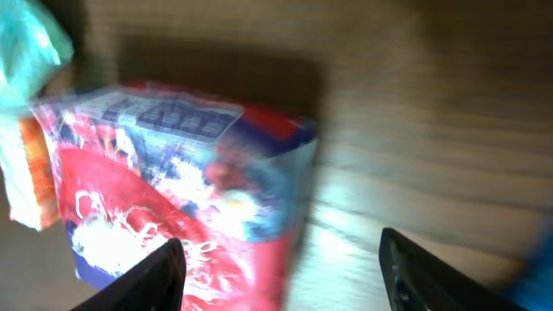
required lateral move for the green packet: left
the red-and-purple package ahead of fingertips along the approach axis (mm): 26
pre-approach fingertip alignment for the red-and-purple package (mm; use signs: + is right and down): -36, -22
remaining stroke from fingertips to the green packet (mm): 90
the green packet vert. offset from the gripper's centerline, wrist cam (mm; count down as positive): -64
